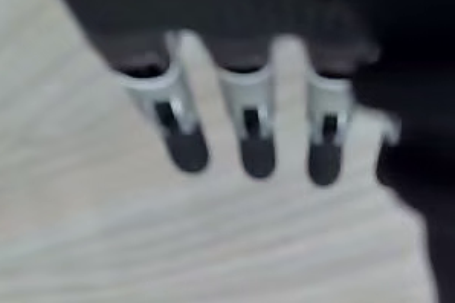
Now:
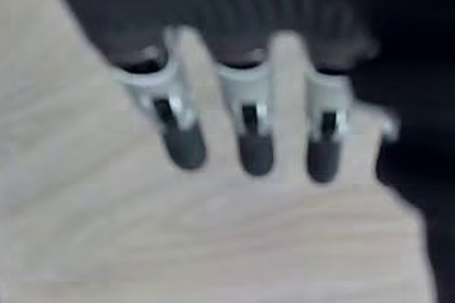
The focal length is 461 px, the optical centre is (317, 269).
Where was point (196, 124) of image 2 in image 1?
on the gripper
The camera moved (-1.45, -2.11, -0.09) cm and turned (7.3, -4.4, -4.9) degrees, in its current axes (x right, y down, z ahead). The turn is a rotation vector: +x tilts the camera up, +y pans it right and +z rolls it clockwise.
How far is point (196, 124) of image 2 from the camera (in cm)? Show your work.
Same point in image 1: it moves with the camera, so can't triangulate
Depth ≈ 15.7 cm
